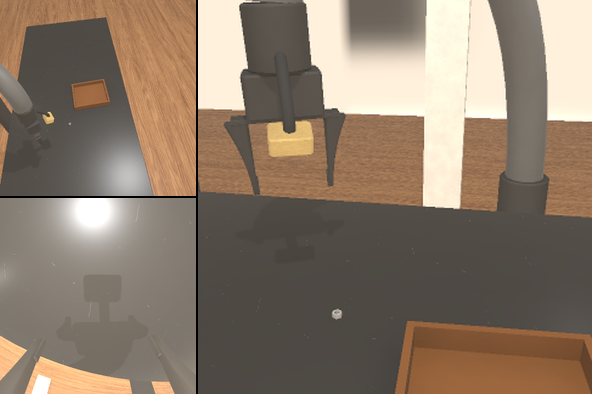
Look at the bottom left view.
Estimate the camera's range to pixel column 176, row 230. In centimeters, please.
13.9 centimeters
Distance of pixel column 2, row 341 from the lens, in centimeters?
122.5 centimeters
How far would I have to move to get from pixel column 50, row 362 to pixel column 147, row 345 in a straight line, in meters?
1.500 meters
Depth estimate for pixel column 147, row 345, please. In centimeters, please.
22.0 centimeters
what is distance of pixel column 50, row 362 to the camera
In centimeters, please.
133.1 centimeters
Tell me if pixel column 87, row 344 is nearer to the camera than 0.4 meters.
Yes
